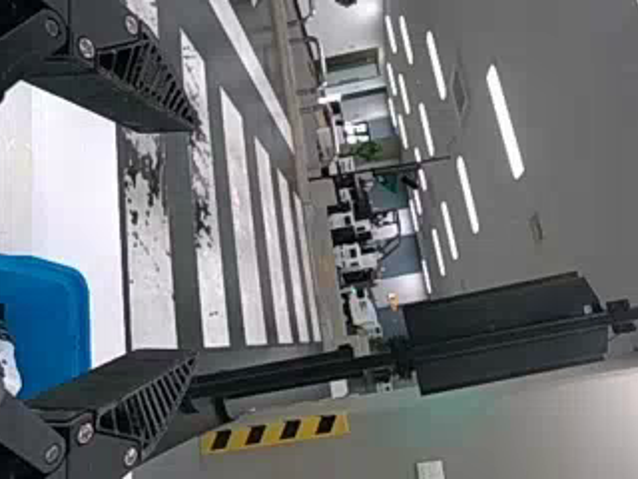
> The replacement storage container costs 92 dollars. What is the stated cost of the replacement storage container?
The replacement storage container costs 92 dollars.
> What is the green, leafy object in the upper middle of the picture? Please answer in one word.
Plant
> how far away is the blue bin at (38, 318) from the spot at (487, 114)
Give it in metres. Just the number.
5.61
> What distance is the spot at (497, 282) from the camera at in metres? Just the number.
6.15
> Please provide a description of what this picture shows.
The picture shows a sideways view of an indoor space with white stripes painted on a grey floor, rows of ceiling lights, a blue container on a white surface at the left edge, and black gripper jaws in the foreground.
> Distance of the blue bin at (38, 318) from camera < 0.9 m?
yes
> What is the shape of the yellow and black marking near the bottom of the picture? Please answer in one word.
Rectangle
